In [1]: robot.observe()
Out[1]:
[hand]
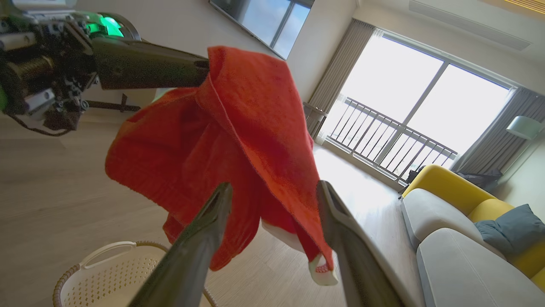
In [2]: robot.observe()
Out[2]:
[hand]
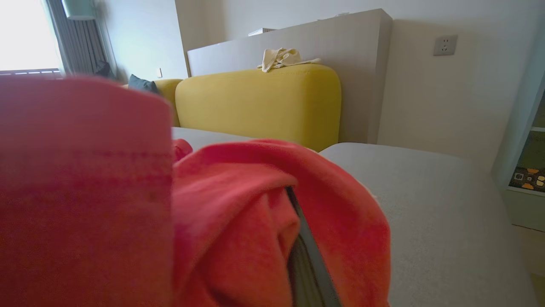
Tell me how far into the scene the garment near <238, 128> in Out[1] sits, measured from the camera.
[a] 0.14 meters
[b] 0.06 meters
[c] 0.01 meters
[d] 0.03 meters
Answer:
[a]
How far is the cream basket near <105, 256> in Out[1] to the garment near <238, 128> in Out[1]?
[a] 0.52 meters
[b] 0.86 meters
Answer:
[a]
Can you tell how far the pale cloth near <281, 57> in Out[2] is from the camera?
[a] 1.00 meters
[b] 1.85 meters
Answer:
[a]
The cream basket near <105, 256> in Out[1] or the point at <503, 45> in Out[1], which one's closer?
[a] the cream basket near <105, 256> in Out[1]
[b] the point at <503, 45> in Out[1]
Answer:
[a]
